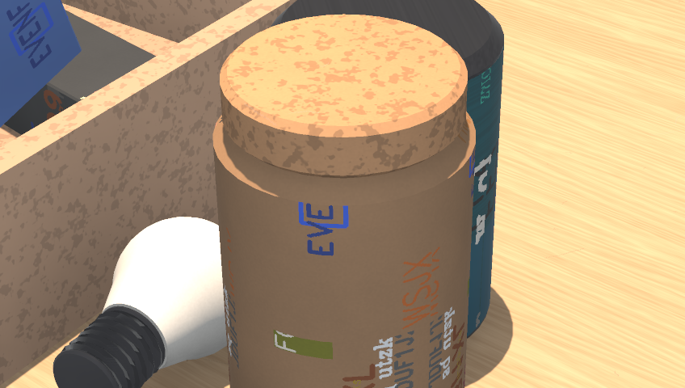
Input: When you look at this photo, can you tell me which of the two, the spot at pixel column 255, row 88 or the bulb seen at column 153, row 309, is positioned farther away from the camera that took it?
Output: the bulb seen at column 153, row 309
Input: How far does the camera sit from the jar seen at column 345, row 206? A rough figure will do.
Output: 36 centimetres
Input: Going by depth from the camera, is the spot at pixel column 100, row 219 the nearer one relative to the spot at pixel column 292, row 335? Write 1 for yes and 0 for no.
Output: 0
Input: The spot at pixel column 93, row 25 or the spot at pixel column 682, row 359, which one's closer?
Output: the spot at pixel column 682, row 359
Input: closest to cam between the spot at pixel column 335, row 286 and the spot at pixel column 86, row 330?
Output: the spot at pixel column 335, row 286
Input: Measure the straight-line distance from the jar seen at column 345, row 206 to the bulb seen at column 153, row 309. A rough figure will do.
Output: 12 centimetres
